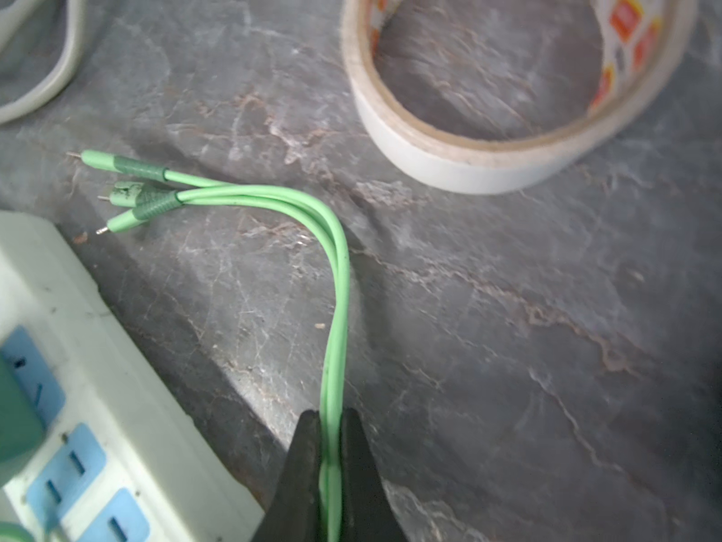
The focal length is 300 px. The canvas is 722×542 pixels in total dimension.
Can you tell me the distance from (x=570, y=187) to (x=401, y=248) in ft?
0.191

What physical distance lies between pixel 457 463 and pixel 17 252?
17.9 centimetres

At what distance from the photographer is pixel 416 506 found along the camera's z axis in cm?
10.8

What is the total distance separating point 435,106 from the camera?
113 mm

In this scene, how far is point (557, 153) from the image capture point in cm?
8.6

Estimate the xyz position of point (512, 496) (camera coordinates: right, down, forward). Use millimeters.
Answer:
(48, 67, 105)

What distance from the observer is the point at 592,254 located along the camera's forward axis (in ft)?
0.349

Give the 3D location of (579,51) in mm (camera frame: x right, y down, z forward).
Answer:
(73, -69, 109)

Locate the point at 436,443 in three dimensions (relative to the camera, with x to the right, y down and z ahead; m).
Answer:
(0.025, 0.054, 0.108)

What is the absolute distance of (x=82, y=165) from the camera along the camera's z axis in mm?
134

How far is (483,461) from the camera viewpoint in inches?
4.19

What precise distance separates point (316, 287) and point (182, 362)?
2.51 inches

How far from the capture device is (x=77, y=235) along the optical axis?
0.428ft

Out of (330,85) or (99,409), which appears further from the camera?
(330,85)

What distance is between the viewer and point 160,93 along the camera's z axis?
131mm

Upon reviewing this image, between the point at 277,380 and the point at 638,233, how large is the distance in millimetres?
130

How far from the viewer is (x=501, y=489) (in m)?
0.105

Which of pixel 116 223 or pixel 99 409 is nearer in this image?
pixel 99 409

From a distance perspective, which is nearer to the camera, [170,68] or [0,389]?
[0,389]

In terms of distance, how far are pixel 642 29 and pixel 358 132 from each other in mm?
85

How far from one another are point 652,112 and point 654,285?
0.169 ft
